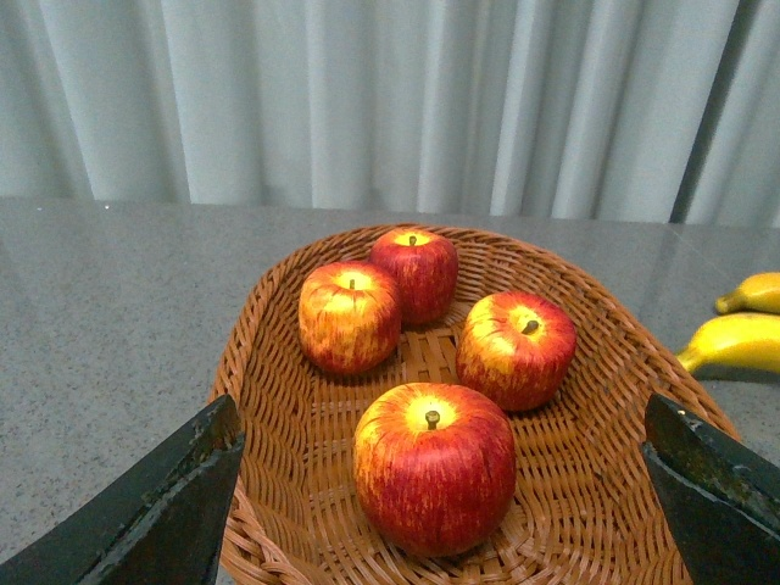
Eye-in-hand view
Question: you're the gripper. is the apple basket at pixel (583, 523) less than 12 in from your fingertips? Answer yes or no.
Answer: Yes.

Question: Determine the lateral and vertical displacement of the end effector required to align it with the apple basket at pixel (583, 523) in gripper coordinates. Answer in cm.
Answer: Right: 8 cm / down: 14 cm.

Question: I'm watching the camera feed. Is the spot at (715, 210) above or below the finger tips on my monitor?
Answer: Above.

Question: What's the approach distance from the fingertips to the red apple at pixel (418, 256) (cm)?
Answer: Approx. 24 cm.

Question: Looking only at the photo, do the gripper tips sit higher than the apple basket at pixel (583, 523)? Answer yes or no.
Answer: Yes.

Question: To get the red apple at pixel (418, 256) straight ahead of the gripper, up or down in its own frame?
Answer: Down.

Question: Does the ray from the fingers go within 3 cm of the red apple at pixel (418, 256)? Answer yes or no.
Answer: No.

